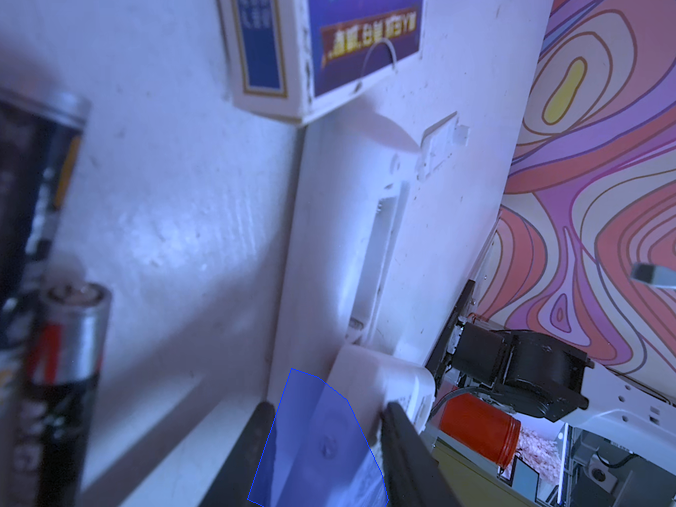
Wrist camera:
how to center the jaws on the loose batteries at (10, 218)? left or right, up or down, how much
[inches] left 1.5 inches / up 2.8 inches
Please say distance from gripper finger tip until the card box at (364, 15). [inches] 3.8 inches
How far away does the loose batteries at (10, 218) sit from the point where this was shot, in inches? 1.6 inches
